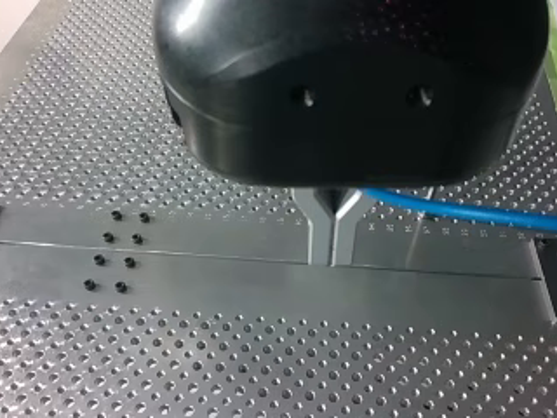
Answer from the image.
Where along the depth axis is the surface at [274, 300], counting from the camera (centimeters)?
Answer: The camera is separated from the surface at [274, 300] by 50.8 cm.
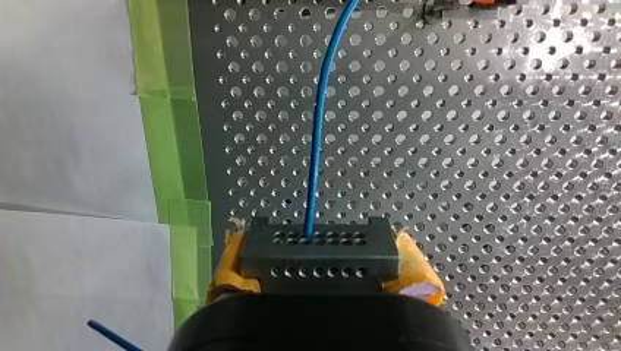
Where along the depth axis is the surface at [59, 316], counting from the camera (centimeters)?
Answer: The camera is separated from the surface at [59, 316] by 48.2 cm.
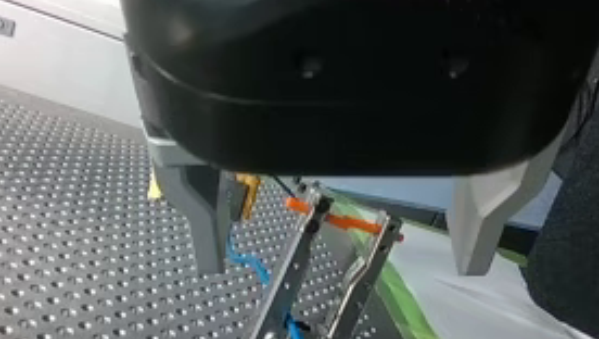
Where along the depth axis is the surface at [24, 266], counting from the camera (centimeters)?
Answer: The camera is separated from the surface at [24, 266] by 41.4 cm.
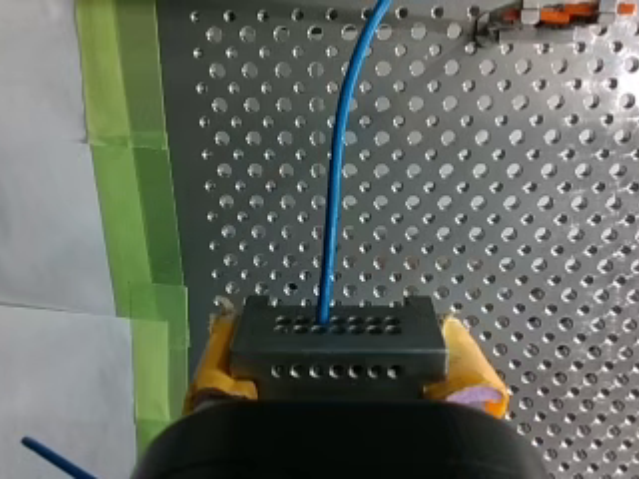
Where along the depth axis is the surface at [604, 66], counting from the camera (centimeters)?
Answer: The camera is separated from the surface at [604, 66] by 34.5 cm.
